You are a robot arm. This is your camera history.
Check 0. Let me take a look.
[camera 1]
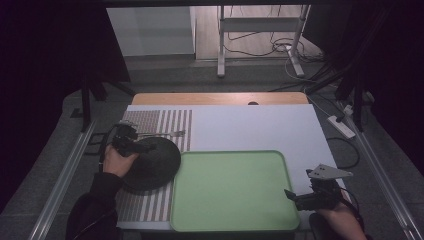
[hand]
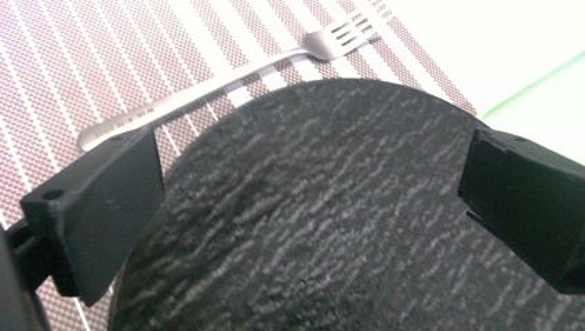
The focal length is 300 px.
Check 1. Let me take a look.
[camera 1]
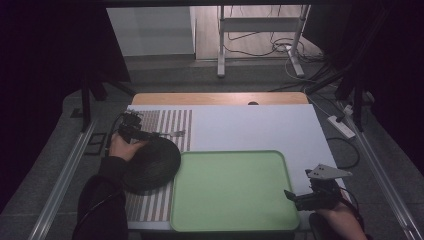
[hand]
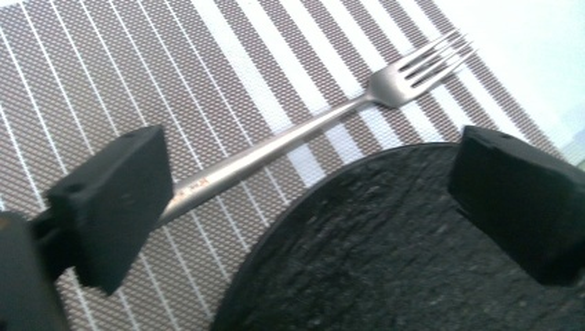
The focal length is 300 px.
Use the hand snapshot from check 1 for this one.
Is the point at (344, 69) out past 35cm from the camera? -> no
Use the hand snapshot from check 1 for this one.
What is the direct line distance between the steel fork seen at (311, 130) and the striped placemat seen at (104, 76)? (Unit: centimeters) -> 10.4cm
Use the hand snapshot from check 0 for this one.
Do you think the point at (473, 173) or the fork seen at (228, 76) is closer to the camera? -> the point at (473, 173)
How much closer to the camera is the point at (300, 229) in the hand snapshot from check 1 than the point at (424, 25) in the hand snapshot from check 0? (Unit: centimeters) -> 9.6cm
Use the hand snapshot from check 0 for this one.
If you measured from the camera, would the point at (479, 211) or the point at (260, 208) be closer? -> the point at (479, 211)
